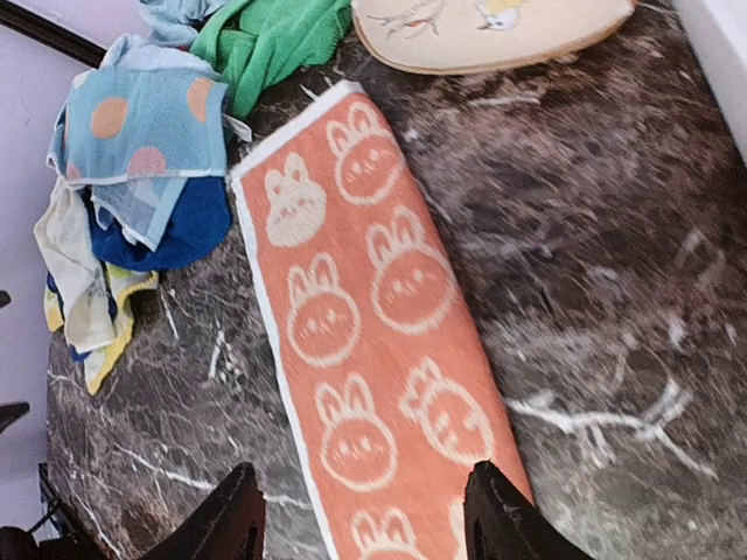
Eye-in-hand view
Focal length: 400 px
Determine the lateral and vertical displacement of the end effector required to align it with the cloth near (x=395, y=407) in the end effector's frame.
The gripper should go 16 millimetres to the right and 60 millimetres down.
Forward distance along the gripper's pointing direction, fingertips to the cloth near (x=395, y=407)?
Looks like 92 millimetres.
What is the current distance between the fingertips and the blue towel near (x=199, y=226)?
Looks like 270 millimetres.
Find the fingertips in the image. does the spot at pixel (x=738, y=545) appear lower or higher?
In the image, the spot at pixel (x=738, y=545) appears lower than the fingertips.
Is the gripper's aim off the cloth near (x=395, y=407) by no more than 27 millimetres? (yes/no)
No.
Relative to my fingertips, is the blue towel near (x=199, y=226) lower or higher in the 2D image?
In the 2D image, the blue towel near (x=199, y=226) appears higher than the fingertips.
